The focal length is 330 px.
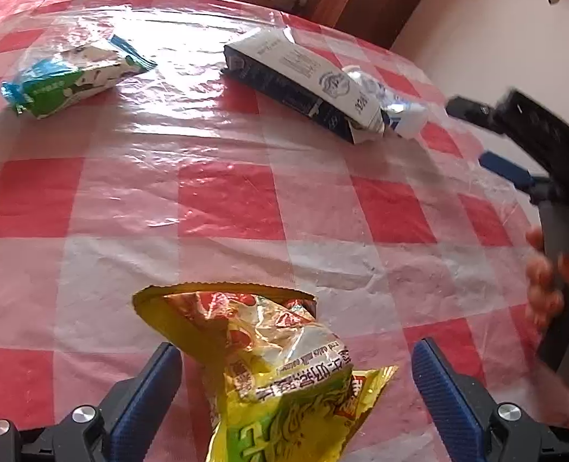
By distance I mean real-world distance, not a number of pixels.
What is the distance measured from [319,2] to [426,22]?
77.8 centimetres

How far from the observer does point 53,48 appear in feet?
0.73

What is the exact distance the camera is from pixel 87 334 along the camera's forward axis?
0.378 ft

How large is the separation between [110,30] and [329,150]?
0.26 m

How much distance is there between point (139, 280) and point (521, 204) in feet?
1.27

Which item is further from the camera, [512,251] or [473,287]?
[512,251]

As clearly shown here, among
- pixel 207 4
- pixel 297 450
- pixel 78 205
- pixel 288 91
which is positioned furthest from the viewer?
pixel 207 4

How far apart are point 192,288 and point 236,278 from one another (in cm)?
3.9

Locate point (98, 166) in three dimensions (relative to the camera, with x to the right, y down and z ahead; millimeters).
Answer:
(-105, -38, 166)

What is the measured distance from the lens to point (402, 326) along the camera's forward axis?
167mm

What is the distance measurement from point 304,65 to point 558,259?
0.773 feet

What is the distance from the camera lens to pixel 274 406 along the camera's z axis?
0.08 metres

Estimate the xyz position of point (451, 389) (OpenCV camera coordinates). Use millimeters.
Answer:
(47, 44, 77)

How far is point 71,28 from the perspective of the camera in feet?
0.82

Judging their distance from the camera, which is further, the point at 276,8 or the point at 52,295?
the point at 276,8

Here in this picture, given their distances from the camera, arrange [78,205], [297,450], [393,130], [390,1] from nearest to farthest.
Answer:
[297,450] < [78,205] < [393,130] < [390,1]

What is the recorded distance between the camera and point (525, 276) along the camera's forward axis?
24.0 centimetres

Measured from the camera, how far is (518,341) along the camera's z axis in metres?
0.19

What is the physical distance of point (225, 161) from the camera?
7.75 inches

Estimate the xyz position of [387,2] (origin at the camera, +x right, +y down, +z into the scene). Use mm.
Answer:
(457, -1067, 1222)

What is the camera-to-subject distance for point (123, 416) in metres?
0.07

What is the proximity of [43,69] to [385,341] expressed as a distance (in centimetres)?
26.7

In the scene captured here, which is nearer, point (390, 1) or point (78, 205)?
point (78, 205)
